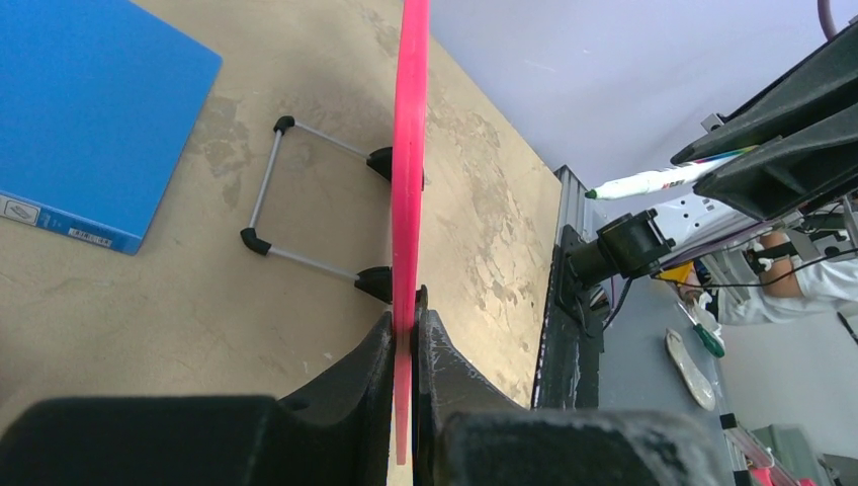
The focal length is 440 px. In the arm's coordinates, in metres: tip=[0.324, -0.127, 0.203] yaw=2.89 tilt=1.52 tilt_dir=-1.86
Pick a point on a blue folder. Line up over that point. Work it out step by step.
Blue folder: at (108, 76)
Where the gripper would land: (222, 439)
Error right in the image: about -0.154 m
Error up in the image: about 0.213 m
Image right, in the arm's axes = (cos(yaw), sin(yaw)) = (cos(2.89), sin(2.89)) = (-0.969, 0.249)
Image up, in the arm's axes = (-sin(yaw), cos(yaw)) = (-0.249, -0.969)
Move = error right * image right + error up * image up = -0.154 * (-0.969, 0.249) + 0.213 * (-0.249, -0.969) = (0.096, -0.245) m
Goal = tip + move = (0.324, -0.127) + (0.096, -0.245) = (0.420, -0.372) m
Distance to move = sqrt(0.096^2 + (-0.245)^2) = 0.263 m
Lined up already (within 0.02 m)? 0.263 >= 0.02, so no
